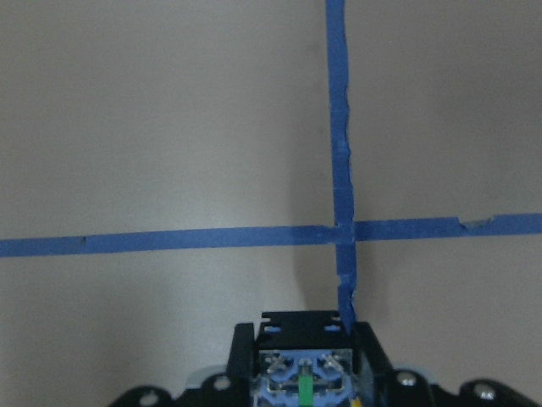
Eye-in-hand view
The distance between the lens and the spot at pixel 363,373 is 13.2 cm.
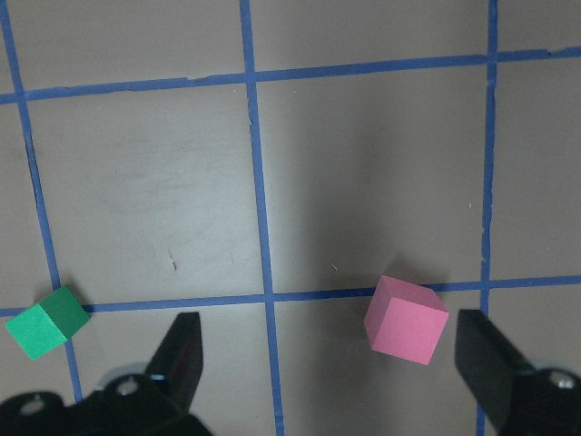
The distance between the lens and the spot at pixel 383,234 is 45.4 cm.
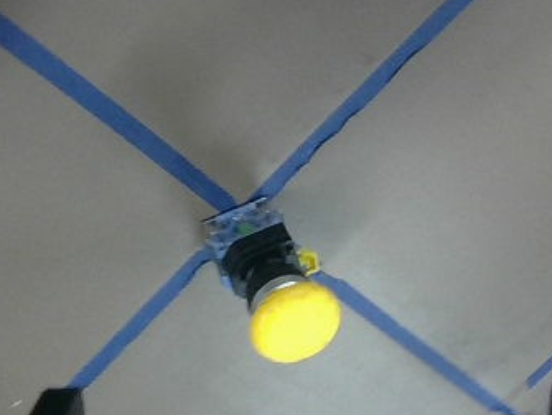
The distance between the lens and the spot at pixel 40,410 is 13.0 cm.
